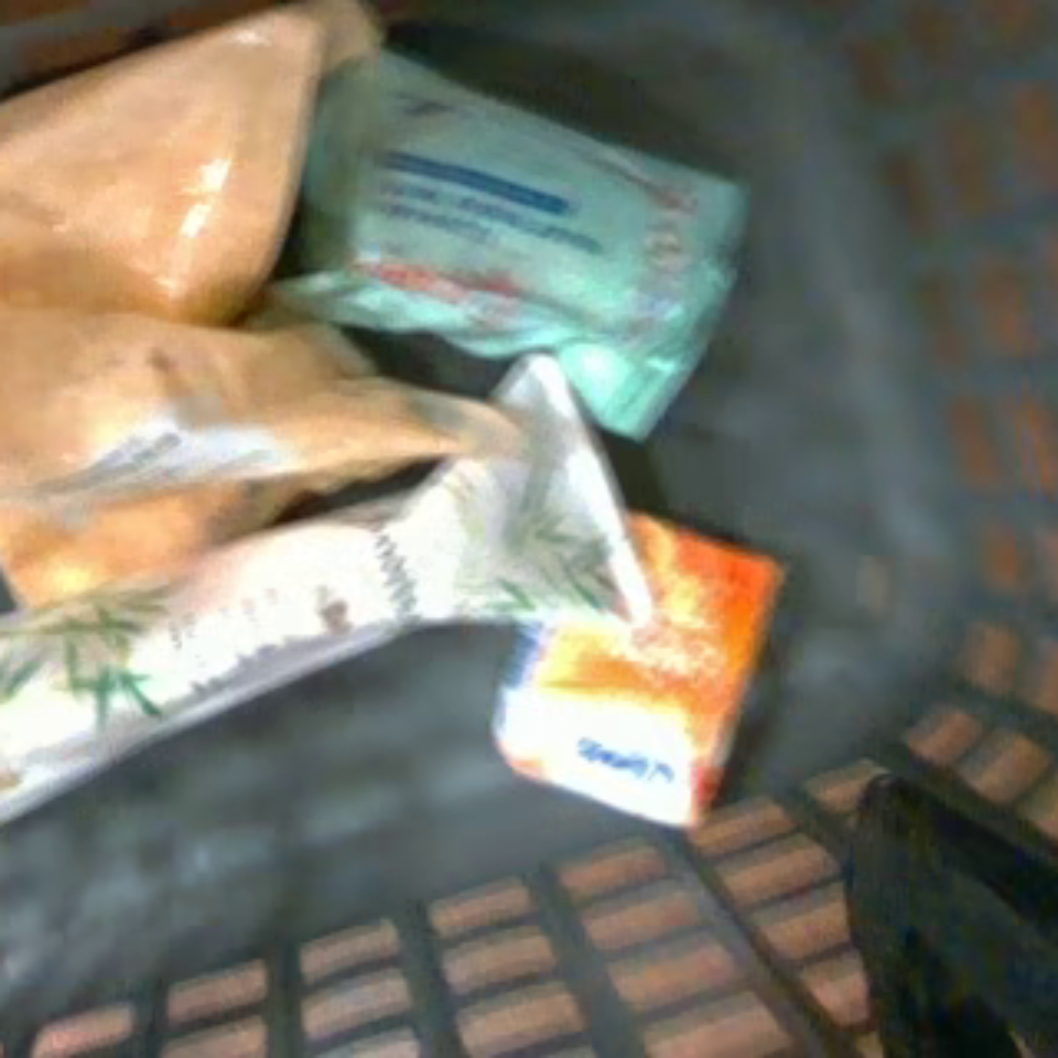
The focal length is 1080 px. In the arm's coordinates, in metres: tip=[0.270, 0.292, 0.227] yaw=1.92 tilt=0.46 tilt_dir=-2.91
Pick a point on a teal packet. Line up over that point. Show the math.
Teal packet: at (500, 233)
Spot straight below the gripper: (338, 609)
Gap right in the image: about 0.041 m
Gap up in the image: about 0.093 m
Image right, in the arm's axes = (cos(yaw), sin(yaw)) = (cos(1.92), sin(1.92)) = (-0.342, 0.940)
Image up, in the arm's axes = (-sin(yaw), cos(yaw)) = (-0.940, -0.342)
Move = gap right * image right + gap up * image up = 0.041 * (-0.342, 0.940) + 0.093 * (-0.940, -0.342) = (-0.101, 0.007) m
Target = tip + move = (0.270, 0.292) + (-0.101, 0.007) = (0.169, 0.299) m
Length of the move = sqrt((-0.101)^2 + 0.007^2) = 0.101 m
Lined up already (within 0.02 m)? 0.101 >= 0.02, so no
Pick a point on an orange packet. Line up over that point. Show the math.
Orange packet: at (619, 699)
Spot straight below the gripper: (338, 609)
Gap right in the image: about 0.076 m
Gap up in the image: about -0.028 m
Image right, in the arm's axes = (cos(yaw), sin(yaw)) = (cos(1.92), sin(1.92)) = (-0.342, 0.940)
Image up, in the arm's axes = (-sin(yaw), cos(yaw)) = (-0.940, -0.342)
Move = gap right * image right + gap up * image up = 0.076 * (-0.342, 0.940) + (-0.028) * (-0.940, -0.342) = (0.000, 0.081) m
Target = tip + move = (0.270, 0.292) + (0.000, 0.081) = (0.270, 0.373) m
Length of the move = sqrt(0.000^2 + 0.081^2) = 0.081 m
Lined up already (within 0.02 m)? 0.081 >= 0.02, so no
